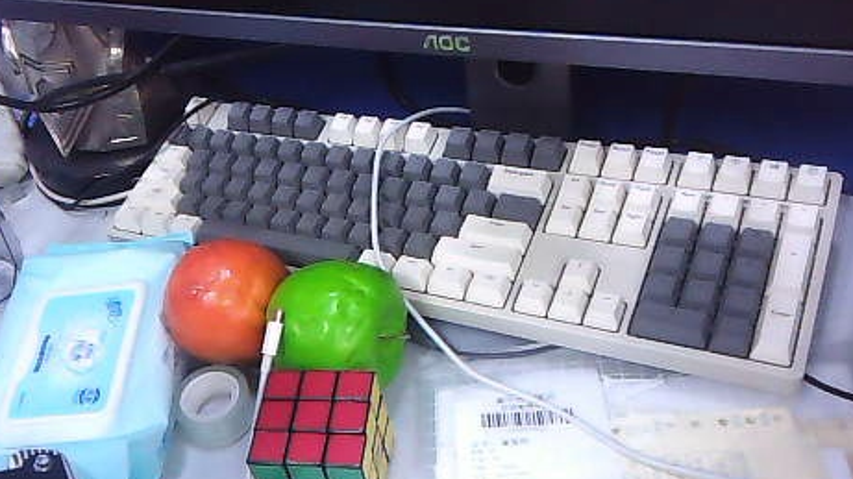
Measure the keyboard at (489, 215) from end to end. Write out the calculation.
Actual size ~ 43.6 cm
Edges: (161, 148), (823, 284)
Apparent size = sqrt((823 - 161)**2 + (284 - 148)**2) = 676 px
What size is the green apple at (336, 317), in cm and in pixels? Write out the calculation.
Actual size ~ 7.7 cm
Edges: (268, 306), (405, 329)
Apparent size = sqrt((405 - 268)**2 + (329 - 306)**2) = 139 px
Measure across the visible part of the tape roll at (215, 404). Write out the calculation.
Actual size ~ 4.8 cm
Edges: (215, 367), (215, 446)
Apparent size = 446 - 367 = 79 px
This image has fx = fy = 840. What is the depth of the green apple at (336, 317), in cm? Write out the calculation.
Distance = focal length * actual size / apparent size = 840 * 7.7 / 139 = 46.5 cm
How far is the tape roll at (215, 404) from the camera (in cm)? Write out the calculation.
Distance = focal length * actual size / apparent size = 840 * 4.8 / 79 = 51.0 cm
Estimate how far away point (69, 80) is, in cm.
61.0
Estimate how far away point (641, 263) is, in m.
0.466
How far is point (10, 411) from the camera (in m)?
0.478
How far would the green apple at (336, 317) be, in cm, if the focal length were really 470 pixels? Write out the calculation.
Distance = focal length * actual size / apparent size = 470 * 7.7 / 139 = 26.0 cm
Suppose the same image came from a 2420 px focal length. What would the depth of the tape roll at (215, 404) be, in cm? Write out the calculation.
Distance = focal length * actual size / apparent size = 2420 * 4.8 / 79 = 147.0 cm
